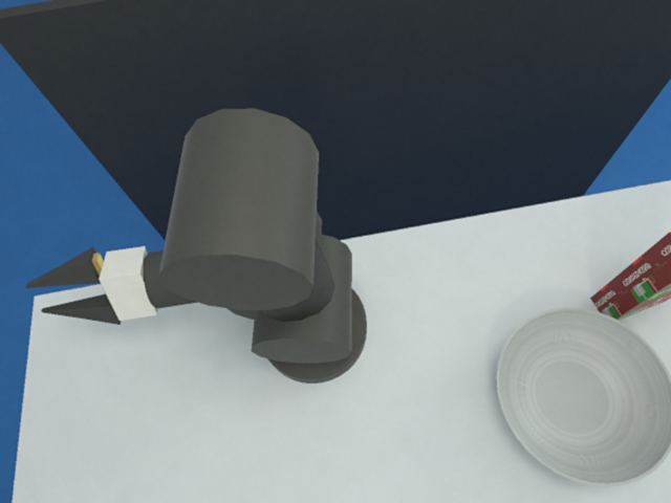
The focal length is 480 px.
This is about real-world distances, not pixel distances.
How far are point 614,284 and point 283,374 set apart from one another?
0.40 m

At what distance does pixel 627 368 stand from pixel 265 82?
696 mm

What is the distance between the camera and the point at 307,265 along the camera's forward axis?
0.32 metres

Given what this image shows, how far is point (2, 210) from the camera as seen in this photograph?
1.67 m

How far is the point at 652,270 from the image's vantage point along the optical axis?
0.49 meters

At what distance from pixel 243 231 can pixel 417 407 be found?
369mm

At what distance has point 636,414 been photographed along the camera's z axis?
53.5 cm

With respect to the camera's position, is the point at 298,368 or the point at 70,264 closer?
the point at 70,264

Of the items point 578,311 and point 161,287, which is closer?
point 161,287

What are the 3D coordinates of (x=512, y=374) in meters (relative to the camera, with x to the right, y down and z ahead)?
(0.203, 0.142, 0.558)

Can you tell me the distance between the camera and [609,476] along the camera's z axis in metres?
0.49

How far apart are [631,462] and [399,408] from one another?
24.3 centimetres

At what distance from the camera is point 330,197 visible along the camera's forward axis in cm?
122.5

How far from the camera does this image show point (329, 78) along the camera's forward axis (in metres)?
0.87

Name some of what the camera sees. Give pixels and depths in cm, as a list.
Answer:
- bowl [586, 396]: 55.5 cm

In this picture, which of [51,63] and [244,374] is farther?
[51,63]

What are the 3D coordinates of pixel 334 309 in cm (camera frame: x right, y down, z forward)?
(-0.1, 5.6, 46.8)

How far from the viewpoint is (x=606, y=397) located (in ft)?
1.81
